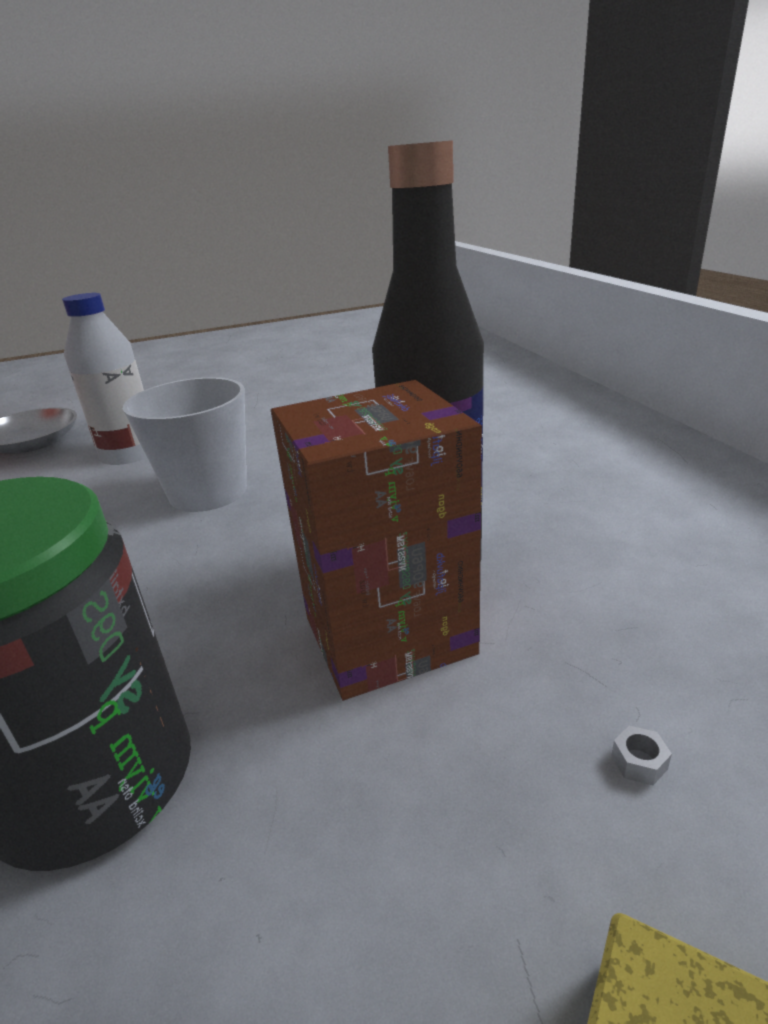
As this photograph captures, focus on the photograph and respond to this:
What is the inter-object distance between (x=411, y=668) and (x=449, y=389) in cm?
14.2

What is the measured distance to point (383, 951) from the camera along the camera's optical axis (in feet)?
0.668

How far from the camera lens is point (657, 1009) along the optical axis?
6.25 inches

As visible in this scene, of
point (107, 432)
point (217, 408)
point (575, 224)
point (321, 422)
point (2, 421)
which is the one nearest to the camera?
point (321, 422)

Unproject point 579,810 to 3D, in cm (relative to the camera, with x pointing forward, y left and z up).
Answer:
(24.1, -7.7, -11.8)

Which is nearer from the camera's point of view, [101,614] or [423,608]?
[101,614]

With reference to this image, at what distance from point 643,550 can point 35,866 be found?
352mm

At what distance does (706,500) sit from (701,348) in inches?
6.06

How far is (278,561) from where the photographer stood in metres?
0.406

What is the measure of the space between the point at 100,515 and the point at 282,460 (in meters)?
0.096

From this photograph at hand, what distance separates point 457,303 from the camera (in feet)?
0.993

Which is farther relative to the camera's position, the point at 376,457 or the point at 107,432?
the point at 107,432

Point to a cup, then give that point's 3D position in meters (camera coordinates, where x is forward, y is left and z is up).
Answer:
(194, 442), at (0.435, 0.135, 0.049)

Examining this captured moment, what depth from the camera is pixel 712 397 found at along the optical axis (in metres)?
0.510

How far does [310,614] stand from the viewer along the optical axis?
0.333 metres

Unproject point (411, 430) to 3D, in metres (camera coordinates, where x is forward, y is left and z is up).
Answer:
(0.252, -0.011, 0.034)

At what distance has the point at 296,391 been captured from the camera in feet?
2.300

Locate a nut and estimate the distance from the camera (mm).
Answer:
(635, 764), 245 mm

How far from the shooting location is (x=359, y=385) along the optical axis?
0.703 meters
